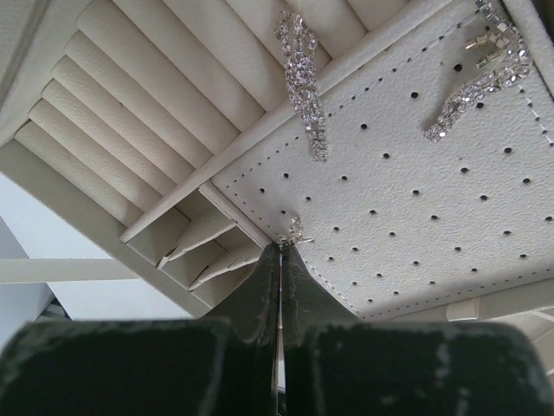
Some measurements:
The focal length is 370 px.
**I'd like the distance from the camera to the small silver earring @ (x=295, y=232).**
146 mm

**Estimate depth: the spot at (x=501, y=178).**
107 mm

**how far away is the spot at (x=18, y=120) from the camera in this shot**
146 mm

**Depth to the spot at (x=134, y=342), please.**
33 mm

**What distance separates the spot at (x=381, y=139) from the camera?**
110 mm

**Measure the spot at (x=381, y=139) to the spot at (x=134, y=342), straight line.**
94 mm

